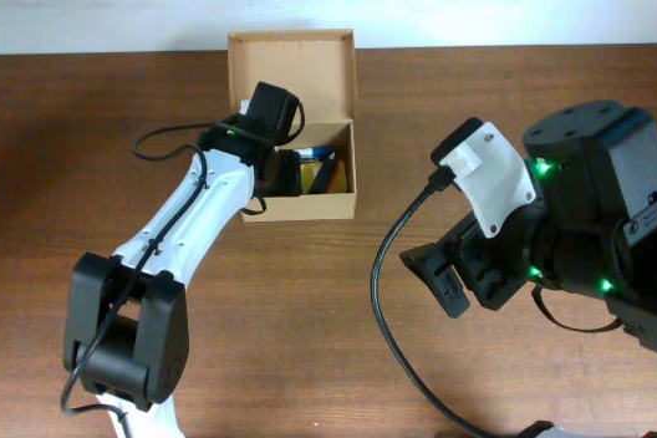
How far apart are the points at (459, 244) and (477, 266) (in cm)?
2.2
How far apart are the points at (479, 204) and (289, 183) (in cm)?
33.1
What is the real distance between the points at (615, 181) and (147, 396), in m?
0.395
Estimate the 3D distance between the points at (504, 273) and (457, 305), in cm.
4.7
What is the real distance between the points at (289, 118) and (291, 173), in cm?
11.1
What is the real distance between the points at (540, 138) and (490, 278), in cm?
13.2
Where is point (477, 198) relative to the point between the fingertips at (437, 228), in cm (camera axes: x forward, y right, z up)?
0.4, 3.8, 2.8
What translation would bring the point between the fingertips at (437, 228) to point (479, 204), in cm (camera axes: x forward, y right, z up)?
0.7, 4.1, 2.2
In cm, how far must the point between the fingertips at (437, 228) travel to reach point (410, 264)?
5.1
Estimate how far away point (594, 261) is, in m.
0.352
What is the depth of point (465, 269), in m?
0.425
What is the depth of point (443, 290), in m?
0.440
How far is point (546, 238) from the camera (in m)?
0.387
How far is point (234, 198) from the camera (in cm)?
58.6
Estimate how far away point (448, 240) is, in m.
0.433
